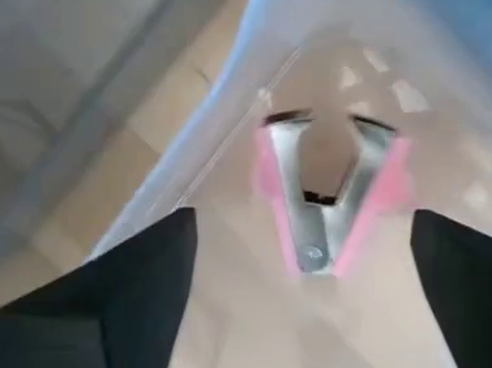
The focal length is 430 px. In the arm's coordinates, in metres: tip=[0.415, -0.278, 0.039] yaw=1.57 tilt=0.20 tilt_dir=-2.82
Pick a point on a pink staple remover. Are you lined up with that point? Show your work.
Pink staple remover: at (329, 195)
Going straight down, the gripper lands at: (305, 187)
Gap right in the picture ~ 0.009 m
Gap up in the picture ~ -0.003 m
Picture right, in the arm's axes = (cos(yaw), sin(yaw)) = (cos(1.57), sin(1.57)) = (0.001, 1.000)
Picture up, in the arm's axes = (-sin(yaw), cos(yaw)) = (-1.000, 0.001)
Move = gap right * picture right + gap up * picture up = 0.009 * (0.001, 1.000) + (-0.003) * (-1.000, 0.001) = (0.003, 0.009) m
Target = tip + move = (0.415, -0.278) + (0.003, 0.009) = (0.418, -0.269) m
Distance to move = sqrt(0.003**2 + 0.009**2) = 0.009 m
Lined up (within 0.02 m)? 0.009 < 0.02, so yes
